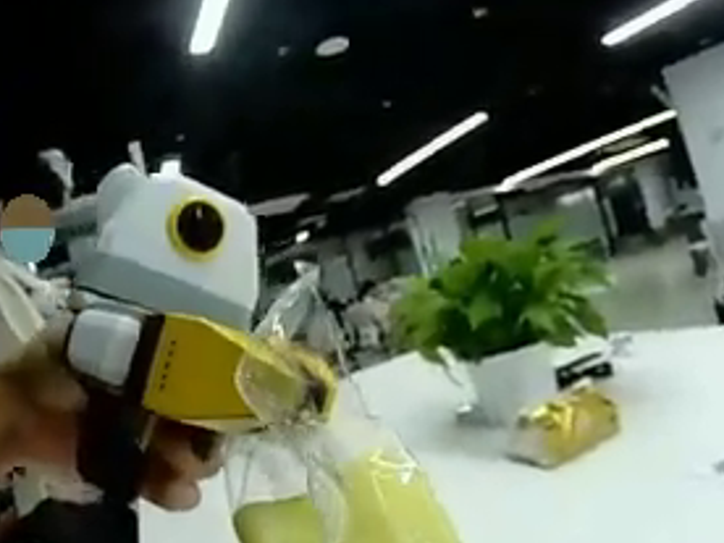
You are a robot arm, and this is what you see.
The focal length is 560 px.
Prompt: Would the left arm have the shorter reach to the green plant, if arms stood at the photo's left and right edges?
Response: No.

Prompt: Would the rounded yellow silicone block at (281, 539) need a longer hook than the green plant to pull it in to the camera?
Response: No.

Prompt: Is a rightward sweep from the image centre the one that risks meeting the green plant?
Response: Yes.

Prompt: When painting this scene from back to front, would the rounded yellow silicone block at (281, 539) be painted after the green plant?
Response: Yes.

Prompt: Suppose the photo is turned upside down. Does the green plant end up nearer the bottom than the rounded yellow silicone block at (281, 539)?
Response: Yes.

